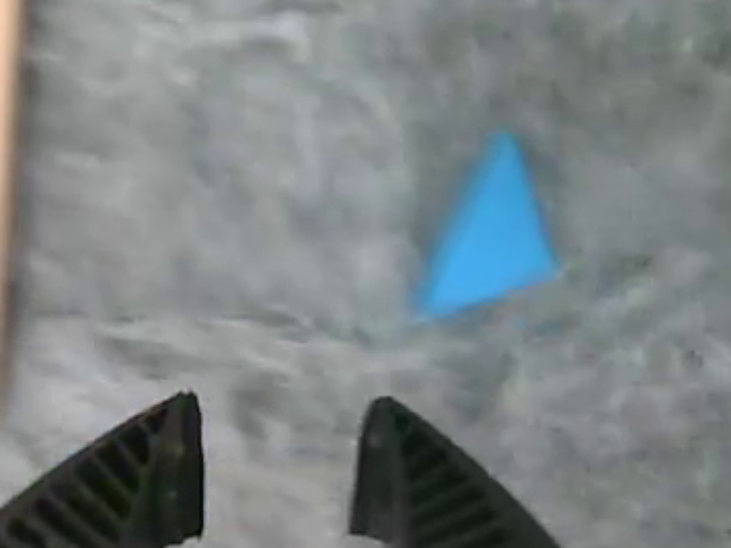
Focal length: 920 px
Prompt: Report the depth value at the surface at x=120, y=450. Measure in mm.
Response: 113 mm

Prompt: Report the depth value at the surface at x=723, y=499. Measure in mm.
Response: 228 mm

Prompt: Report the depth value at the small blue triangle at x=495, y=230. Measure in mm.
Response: 206 mm

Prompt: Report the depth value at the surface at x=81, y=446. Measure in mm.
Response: 214 mm

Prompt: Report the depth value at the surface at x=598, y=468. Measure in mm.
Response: 224 mm

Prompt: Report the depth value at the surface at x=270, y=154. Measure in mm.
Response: 203 mm

